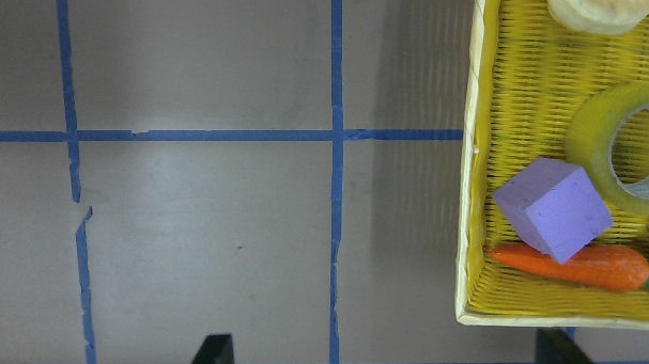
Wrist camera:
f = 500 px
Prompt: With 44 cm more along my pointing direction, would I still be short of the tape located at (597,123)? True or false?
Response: False.

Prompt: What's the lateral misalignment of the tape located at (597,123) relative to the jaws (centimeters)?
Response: 19.7 cm right.

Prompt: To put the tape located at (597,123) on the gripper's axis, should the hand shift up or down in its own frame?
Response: Up.

